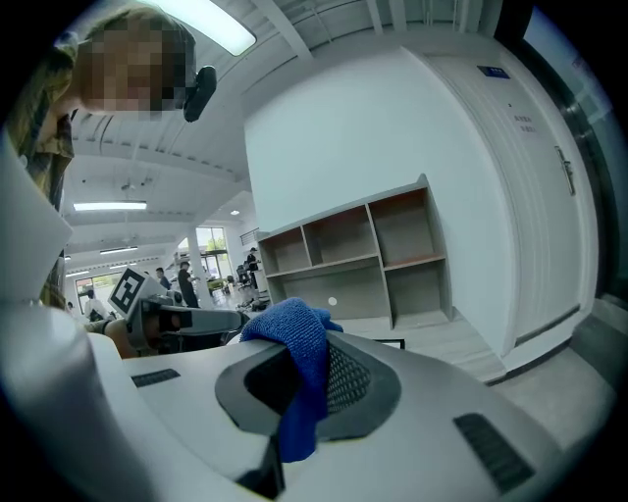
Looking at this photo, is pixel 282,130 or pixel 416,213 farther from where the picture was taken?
Pixel 282,130.
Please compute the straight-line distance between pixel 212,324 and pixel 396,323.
28.3 inches.
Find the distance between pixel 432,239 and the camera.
22.2 inches.
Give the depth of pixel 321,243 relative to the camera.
31.9 inches.
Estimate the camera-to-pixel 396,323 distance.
23.4 inches.
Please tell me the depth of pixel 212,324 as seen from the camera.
5.7 inches.
